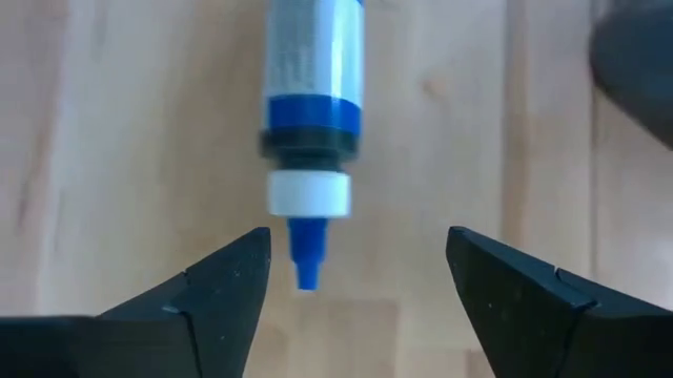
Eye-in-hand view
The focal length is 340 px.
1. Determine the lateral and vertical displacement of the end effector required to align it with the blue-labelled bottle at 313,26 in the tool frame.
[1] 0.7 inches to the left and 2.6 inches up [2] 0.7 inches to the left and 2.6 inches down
[1] 0.7 inches to the left and 2.6 inches up
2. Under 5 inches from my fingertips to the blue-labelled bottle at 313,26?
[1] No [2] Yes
[2] Yes
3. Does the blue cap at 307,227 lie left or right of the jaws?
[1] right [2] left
[2] left
